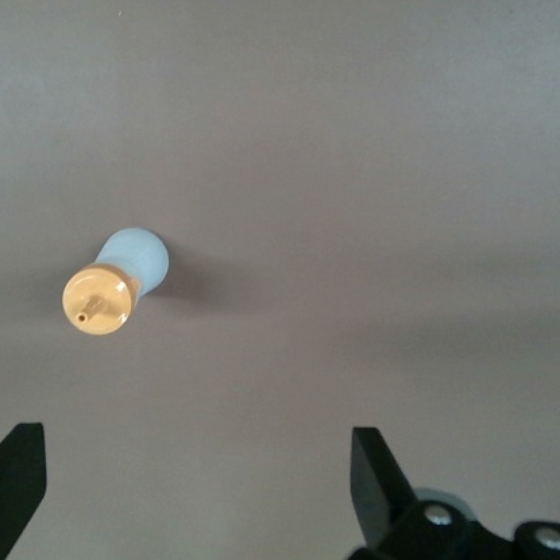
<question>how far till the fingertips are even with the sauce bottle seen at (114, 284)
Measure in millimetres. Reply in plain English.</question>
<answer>Along where the gripper points, the separation between its tips and the sauce bottle seen at (114, 284) is 232 millimetres.</answer>
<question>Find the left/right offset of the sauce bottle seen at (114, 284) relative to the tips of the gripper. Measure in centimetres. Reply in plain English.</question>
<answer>The TCP must translate sideways to align with the sauce bottle seen at (114, 284), by 7.9 centimetres left.</answer>
